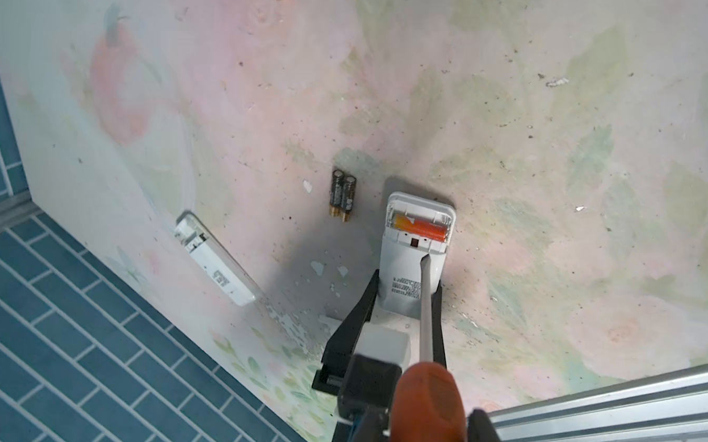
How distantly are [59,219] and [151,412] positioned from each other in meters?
0.377

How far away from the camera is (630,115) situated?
17.2cm

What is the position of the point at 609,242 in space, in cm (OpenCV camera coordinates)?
(17.2, 1.4, 21.1)

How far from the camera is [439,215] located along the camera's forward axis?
26.7 centimetres

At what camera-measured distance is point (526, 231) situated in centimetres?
24.3

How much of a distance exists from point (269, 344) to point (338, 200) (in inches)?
14.00

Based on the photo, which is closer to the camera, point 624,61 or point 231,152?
point 624,61

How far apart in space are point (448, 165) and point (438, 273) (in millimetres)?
88

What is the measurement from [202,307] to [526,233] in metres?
0.568

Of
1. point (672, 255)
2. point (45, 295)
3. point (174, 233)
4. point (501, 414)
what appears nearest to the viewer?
point (672, 255)

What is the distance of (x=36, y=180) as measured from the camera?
2.349 feet

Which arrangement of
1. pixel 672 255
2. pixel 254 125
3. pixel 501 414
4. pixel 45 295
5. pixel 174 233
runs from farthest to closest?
pixel 45 295, pixel 174 233, pixel 501 414, pixel 254 125, pixel 672 255

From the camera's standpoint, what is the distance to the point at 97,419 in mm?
720

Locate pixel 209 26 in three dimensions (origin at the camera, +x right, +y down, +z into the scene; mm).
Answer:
(-111, -145, 312)

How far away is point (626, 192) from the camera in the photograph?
19.1 cm

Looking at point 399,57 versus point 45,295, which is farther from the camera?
point 45,295

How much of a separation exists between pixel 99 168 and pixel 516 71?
0.569 metres

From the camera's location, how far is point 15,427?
2.231 ft

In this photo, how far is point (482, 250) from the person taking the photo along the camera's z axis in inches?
10.77

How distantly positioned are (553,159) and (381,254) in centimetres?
15.5

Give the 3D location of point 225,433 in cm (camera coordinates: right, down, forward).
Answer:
(-25.2, 40.6, 77.7)

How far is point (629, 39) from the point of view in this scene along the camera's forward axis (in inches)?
6.19

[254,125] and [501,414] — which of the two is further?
[501,414]
